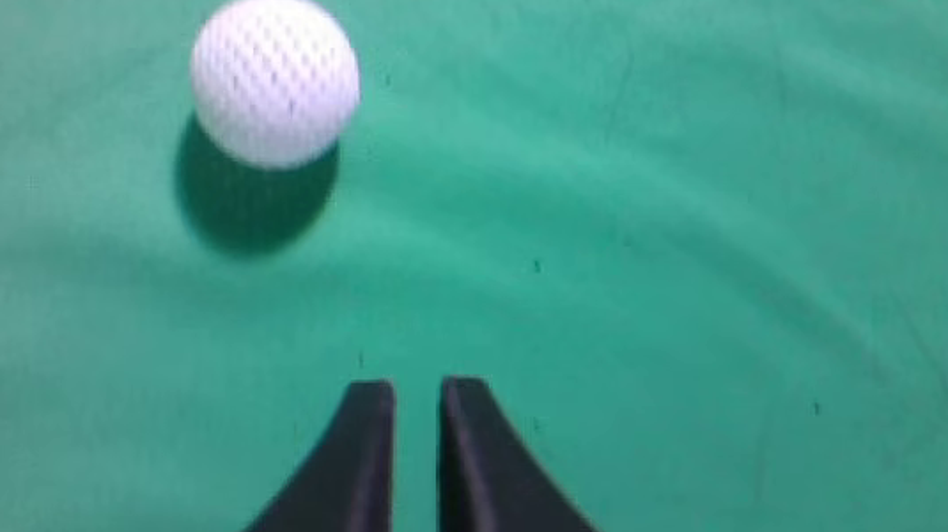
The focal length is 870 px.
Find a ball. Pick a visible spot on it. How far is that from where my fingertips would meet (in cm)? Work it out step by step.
Where the fingertips would meet: pixel (424, 446), depth ≈ 12.0 cm
Ball: pixel (275, 73), depth ≈ 19.0 cm
Forward = object depth − fingertip depth = 19.0 − 12.0 = 7.0 cm
Right of the fingertips ≈ -3.1 cm
Down from the fingertips ≈ -6.3 cm
Total distance = √(forward² + right² + down²) = √(7.0² + (-3.1)² + (-6.3)²) = 9.9 cm
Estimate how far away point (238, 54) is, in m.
0.191
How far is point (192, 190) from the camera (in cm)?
22.3
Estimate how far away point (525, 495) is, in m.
0.087
